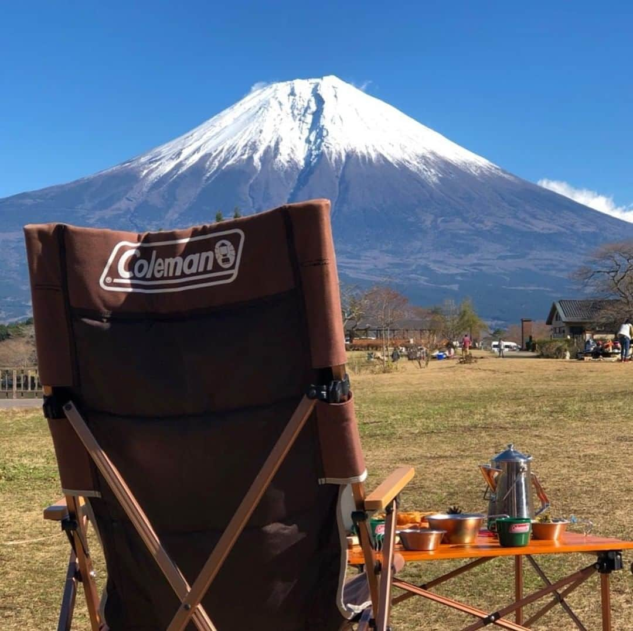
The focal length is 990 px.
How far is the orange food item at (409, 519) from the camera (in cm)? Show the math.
Endpoints: (396, 518), (423, 516)
Physical size ~ 9.5 cm
Size in the image = sqrt((423 - 396)**2 + (518 - 516)**2) = 27 px
Distance = focal length * physical size / size in the image = 990 * 9.5 / 27 = 348.3 cm
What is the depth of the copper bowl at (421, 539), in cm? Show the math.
Endpoints: (398, 536), (443, 536)
Physical size ~ 14.4 cm
Size in the image = 443 - 398 = 45 px
Distance = focal length * physical size / size in the image = 990 * 14.4 / 45 = 316.8 cm
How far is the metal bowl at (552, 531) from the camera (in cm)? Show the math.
Endpoints: (531, 528), (566, 528)
Physical size ~ 11.4 cm
Size in the image = 566 - 531 = 35 px
Distance = focal length * physical size / size in the image = 990 * 11.4 / 35 = 322.5 cm
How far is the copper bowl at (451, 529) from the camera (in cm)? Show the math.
Endpoints: (426, 518), (483, 518)
Physical size ~ 18.7 cm
Size in the image = 483 - 426 = 57 px
Distance = focal length * physical size / size in the image = 990 * 18.7 / 57 = 324.8 cm
